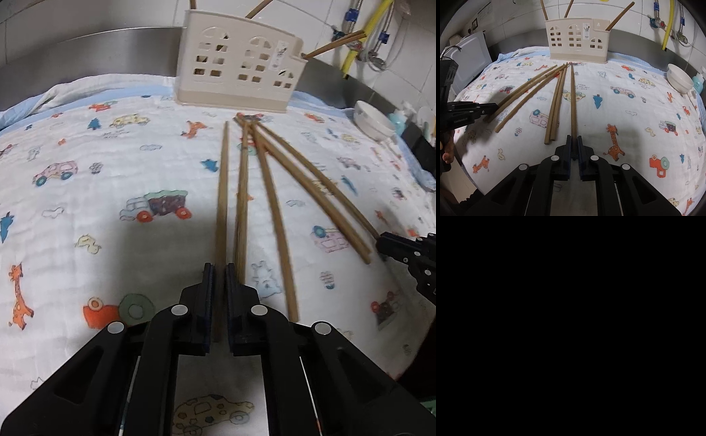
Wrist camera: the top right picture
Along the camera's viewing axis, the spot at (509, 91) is 209 mm out.
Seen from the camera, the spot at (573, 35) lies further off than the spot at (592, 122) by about 80 mm.
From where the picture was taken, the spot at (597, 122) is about 147 mm away.
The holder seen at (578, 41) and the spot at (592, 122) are 238 mm apart.
